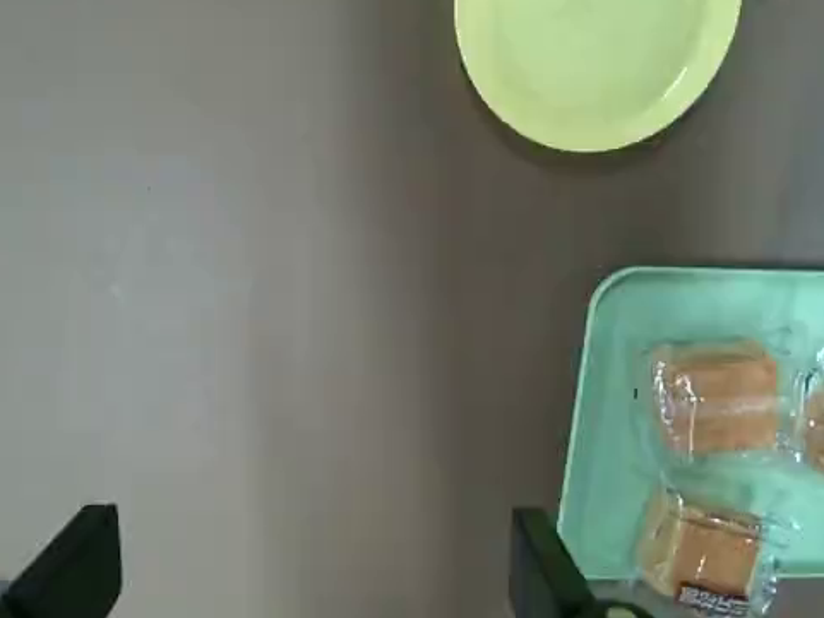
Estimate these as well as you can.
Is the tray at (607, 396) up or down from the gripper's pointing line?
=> Down
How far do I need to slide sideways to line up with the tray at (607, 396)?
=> Right 0.199 meters
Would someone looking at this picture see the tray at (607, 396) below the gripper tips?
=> No
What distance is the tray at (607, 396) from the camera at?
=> Approximately 0.514 meters
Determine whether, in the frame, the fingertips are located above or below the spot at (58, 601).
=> Above
